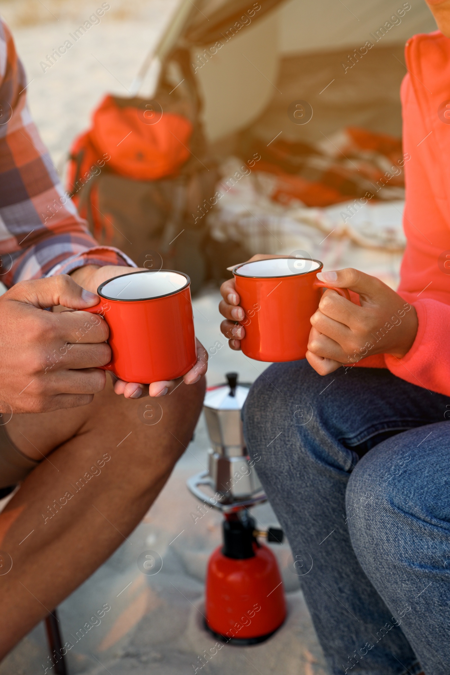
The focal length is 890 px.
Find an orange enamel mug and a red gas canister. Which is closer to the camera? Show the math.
Orange enamel mug: pixel (278, 306), depth ≈ 88.1 cm
Red gas canister: pixel (243, 587), depth ≈ 101.3 cm
Compare the depths: 88.1 < 101.3
Closer to the camera: orange enamel mug
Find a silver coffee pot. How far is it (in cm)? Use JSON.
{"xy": [227, 449], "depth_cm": 103.1}
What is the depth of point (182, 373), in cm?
87.5
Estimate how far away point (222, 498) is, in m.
1.026
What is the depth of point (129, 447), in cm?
95.3
